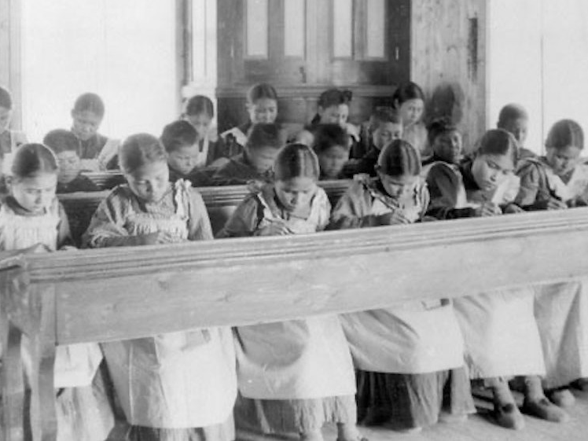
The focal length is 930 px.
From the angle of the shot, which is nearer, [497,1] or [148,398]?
[148,398]

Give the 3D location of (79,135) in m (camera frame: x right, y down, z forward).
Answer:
(-1.47, -0.58, 6.38)

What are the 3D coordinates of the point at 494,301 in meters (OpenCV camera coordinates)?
(0.83, 0.33, 3.88)

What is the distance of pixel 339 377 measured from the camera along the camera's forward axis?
11.3 feet

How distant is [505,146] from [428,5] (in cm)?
382

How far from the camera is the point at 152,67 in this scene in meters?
8.10

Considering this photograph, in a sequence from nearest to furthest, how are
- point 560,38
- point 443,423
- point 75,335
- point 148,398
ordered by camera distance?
point 75,335
point 148,398
point 443,423
point 560,38

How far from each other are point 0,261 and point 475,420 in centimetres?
199

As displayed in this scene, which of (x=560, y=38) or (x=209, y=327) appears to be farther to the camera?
(x=560, y=38)

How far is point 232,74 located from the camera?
783 cm

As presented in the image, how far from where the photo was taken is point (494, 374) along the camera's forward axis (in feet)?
12.5

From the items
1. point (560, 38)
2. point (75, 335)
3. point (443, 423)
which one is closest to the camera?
point (75, 335)

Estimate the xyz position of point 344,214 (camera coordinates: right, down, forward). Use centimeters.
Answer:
(21, -2, 383)

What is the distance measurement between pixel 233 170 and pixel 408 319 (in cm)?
179

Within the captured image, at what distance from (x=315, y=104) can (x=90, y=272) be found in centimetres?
543

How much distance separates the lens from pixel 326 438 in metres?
3.60

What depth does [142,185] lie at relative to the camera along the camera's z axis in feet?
11.6

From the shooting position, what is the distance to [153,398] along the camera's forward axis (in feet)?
10.3

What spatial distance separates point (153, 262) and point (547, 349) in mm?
2094

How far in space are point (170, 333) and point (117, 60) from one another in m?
5.02

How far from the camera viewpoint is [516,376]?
3.99 m

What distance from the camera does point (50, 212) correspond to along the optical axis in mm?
3408
